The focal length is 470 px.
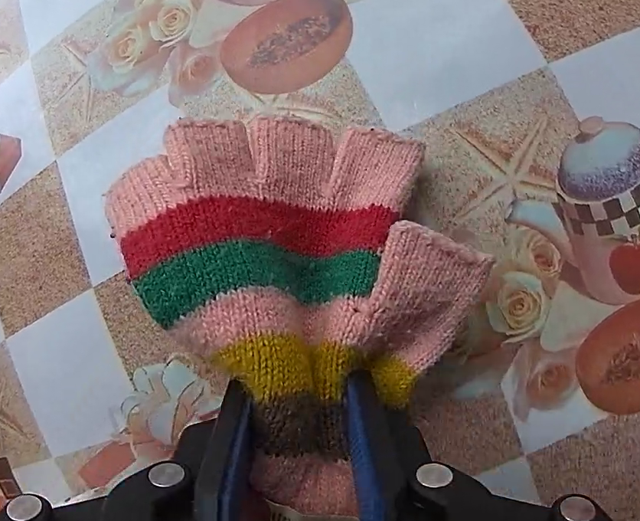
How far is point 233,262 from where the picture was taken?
0.363 feet

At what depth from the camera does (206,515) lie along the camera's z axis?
6.9 cm

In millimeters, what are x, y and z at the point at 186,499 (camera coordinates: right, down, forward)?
(-23, 42, 73)

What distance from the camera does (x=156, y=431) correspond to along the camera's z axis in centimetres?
17.8

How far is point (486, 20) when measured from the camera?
0.499ft

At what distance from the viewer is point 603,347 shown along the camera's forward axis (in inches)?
5.72

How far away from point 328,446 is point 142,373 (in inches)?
3.84

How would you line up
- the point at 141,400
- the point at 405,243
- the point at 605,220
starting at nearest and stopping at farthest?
1. the point at 405,243
2. the point at 605,220
3. the point at 141,400

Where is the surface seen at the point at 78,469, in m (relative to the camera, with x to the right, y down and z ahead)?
(-0.113, 0.099, 0.187)

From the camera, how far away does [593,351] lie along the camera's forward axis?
14.6 centimetres

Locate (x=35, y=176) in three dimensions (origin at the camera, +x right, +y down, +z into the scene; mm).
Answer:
(-133, -40, 190)

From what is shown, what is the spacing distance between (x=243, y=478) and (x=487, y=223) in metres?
0.114

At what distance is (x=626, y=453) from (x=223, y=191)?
0.171 m

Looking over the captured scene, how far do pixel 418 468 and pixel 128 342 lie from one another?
0.452 feet

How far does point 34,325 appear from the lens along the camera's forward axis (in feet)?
0.623

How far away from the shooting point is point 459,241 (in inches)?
6.13

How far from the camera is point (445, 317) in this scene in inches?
4.90

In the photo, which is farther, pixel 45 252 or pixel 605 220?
pixel 45 252

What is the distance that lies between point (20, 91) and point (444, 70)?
200 mm

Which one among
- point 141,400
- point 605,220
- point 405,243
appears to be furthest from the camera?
point 141,400

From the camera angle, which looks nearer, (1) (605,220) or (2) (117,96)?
(1) (605,220)

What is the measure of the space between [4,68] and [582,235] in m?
0.280
